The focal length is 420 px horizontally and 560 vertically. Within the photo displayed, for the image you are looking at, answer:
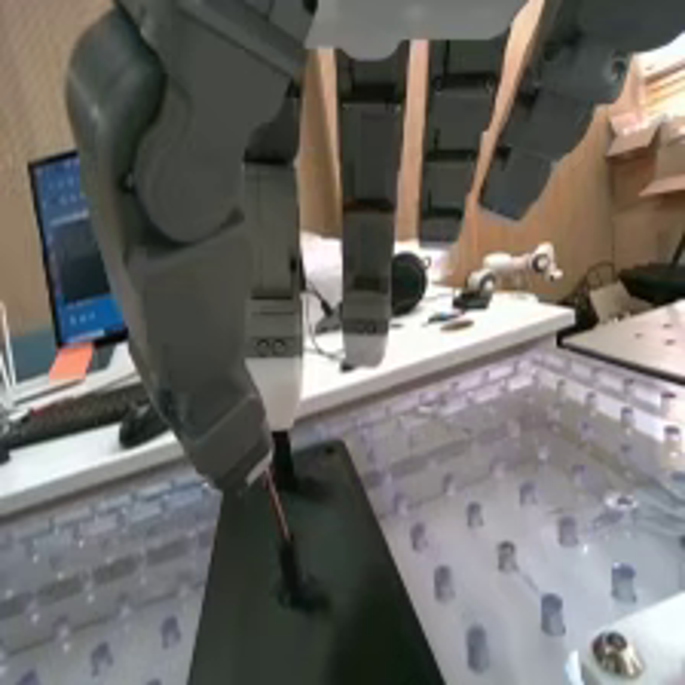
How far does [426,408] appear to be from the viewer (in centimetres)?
27.9

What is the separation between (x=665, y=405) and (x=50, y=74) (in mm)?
3008

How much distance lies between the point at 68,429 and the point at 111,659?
670 millimetres

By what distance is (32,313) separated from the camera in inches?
92.50

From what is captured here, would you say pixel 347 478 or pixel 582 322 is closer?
pixel 347 478

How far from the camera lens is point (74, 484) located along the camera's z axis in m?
0.54

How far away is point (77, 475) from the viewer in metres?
0.54

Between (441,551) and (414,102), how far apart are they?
8.538ft

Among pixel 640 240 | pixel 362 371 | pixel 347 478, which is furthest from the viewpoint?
pixel 640 240

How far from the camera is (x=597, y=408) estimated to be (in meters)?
0.23

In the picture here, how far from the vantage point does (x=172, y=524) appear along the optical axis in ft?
0.74

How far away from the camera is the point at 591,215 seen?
2860 mm

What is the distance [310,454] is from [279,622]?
10.4cm

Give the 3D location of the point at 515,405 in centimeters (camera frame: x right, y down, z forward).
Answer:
(10.2, 2.9, 25.2)

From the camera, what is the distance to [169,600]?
171mm

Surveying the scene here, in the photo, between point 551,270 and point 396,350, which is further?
point 551,270

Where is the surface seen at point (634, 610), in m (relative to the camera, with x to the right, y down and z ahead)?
(0.083, 0.059, 0.120)

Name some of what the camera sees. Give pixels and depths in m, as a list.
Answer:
- thin reddish rod (279, 509): 0.135 m
- dark plate (313, 619): 0.130 m
